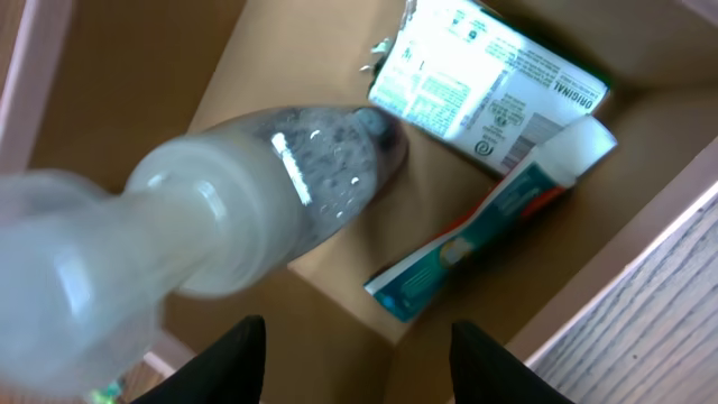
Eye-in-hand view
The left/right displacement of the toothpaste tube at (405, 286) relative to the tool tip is 2.6 cm right.
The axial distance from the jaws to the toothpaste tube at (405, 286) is 9.0 cm.
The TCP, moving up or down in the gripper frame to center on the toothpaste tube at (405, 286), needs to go 5.8 cm down.
